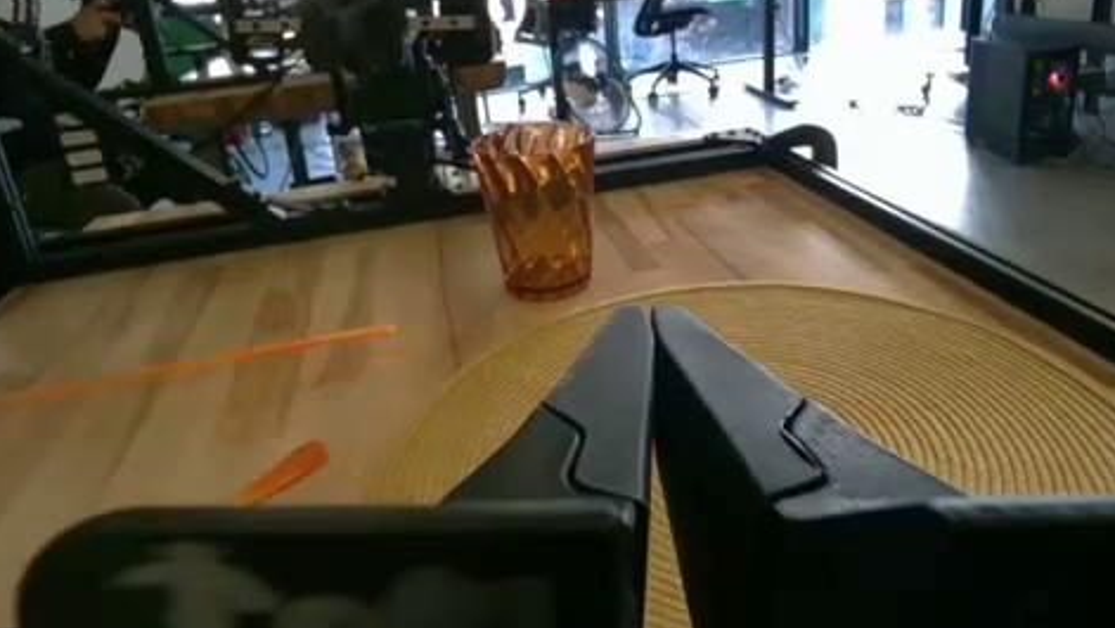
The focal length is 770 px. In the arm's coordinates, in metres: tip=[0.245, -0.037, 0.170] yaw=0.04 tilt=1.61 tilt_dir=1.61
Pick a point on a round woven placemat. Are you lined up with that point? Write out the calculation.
Round woven placemat: pixel (959, 399)
Going straight down, the gripper lands: below the image
Offset right in the image ≈ 0.158 m
Offset up in the image ≈ 0.254 m
Image right, in the arm's axes = (cos(yaw), sin(yaw)) = (cos(0.04), sin(0.04)) = (0.999, 0.040)
Image up, in the arm's axes = (-sin(yaw), cos(yaw)) = (-0.040, 0.999)
Move = offset right · image right + offset up · image up = 0.158 · (0.999, 0.040) + 0.254 · (-0.040, 0.999) = (0.148, 0.260) m
Target = tip + move = (0.245, -0.037) + (0.148, 0.260) = (0.393, 0.223) m
Length of the move = √(0.148² + 0.260²) = 0.299 m
Lined up (within 0.02 m)? 0.299 ≥ 0.02, so no
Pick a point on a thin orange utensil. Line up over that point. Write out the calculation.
Thin orange utensil: pixel (306, 458)
Going straight down, the gripper lands: below the image
Offset right in the image ≈ -0.186 m
Offset up in the image ≈ 0.246 m
Image right, in the arm's axes = (cos(yaw), sin(yaw)) = (cos(0.04), sin(0.04)) = (0.999, 0.040)
Image up, in the arm's axes = (-sin(yaw), cos(yaw)) = (-0.040, 0.999)
Move = offset right · image right + offset up · image up = -0.186 · (0.999, 0.040) + 0.246 · (-0.040, 0.999) = (-0.196, 0.238) m
Target = tip + move = (0.245, -0.037) + (-0.196, 0.238) = (0.049, 0.201) m
Length of the move = √((-0.196)² + 0.238²) = 0.308 m
Lined up already (within 0.02 m)? 0.308 ≥ 0.02, so no
